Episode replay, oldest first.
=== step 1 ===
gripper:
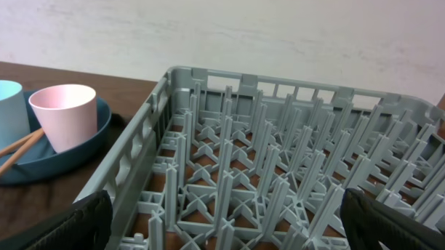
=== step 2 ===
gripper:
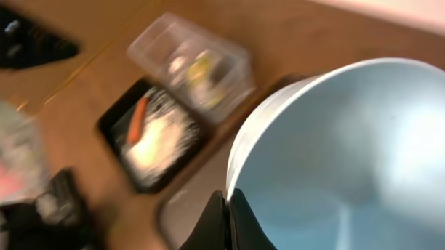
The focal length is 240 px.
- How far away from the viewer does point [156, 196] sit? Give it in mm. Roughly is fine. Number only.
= 476
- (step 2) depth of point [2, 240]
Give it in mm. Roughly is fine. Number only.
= 345
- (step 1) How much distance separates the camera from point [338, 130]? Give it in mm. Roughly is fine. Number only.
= 434
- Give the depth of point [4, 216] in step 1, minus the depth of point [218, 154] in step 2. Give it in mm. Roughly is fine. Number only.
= -216
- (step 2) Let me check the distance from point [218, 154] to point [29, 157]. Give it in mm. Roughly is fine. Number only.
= 843
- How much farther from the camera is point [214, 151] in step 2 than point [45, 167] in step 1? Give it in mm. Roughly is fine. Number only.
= 204
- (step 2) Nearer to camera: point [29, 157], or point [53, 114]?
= point [53, 114]
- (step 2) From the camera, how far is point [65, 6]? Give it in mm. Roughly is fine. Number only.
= 707
